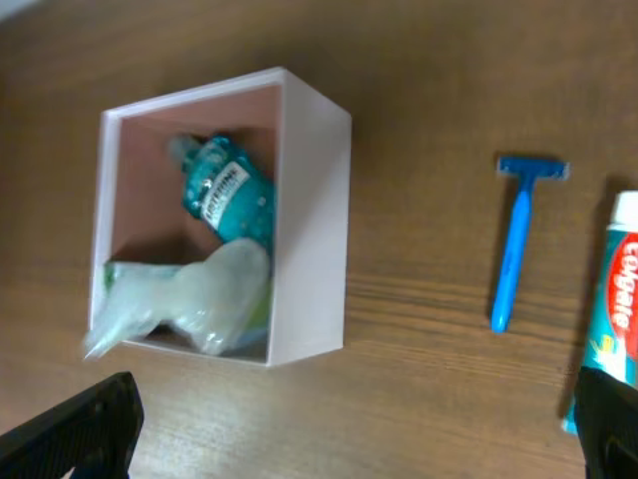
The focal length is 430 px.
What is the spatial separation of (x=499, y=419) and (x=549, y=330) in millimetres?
68

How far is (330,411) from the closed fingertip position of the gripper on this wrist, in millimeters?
270

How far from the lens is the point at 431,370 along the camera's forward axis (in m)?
0.302

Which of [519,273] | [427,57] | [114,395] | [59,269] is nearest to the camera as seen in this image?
[114,395]

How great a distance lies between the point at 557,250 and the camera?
26.4 centimetres

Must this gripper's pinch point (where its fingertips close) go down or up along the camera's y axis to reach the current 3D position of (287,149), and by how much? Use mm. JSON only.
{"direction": "up", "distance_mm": 92}

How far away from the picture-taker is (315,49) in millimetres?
381

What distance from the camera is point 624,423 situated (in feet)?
0.242

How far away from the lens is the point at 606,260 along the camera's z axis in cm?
23.5

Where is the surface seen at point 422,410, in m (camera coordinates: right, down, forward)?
(0.074, 0.122, 0.304)

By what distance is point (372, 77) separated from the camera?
1.139 ft

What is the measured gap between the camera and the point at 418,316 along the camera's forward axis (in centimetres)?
31.1

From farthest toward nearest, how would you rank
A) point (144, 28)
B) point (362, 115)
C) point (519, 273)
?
point (144, 28) → point (362, 115) → point (519, 273)

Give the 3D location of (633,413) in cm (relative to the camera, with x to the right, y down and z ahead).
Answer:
(5.5, 3.0, 7.1)

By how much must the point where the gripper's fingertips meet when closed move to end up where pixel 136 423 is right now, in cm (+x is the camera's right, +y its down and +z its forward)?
(-4.6, 0.6, 0.3)

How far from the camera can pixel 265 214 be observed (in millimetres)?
350

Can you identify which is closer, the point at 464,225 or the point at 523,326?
the point at 523,326

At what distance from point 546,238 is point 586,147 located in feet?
0.204

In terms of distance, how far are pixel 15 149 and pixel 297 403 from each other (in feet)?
1.969

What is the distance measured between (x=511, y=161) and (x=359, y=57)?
6.19 inches

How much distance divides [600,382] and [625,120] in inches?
9.25

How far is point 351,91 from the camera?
35.7cm

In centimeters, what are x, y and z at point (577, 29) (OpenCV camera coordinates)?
(16.8, -13.6, 26.7)

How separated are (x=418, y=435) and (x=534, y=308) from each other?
0.123 metres

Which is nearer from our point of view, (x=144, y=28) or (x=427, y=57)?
(x=427, y=57)

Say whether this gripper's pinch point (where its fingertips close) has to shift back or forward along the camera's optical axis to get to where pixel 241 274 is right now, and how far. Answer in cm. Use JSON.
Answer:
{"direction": "forward", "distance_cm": 17.2}

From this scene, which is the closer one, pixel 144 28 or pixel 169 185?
pixel 169 185
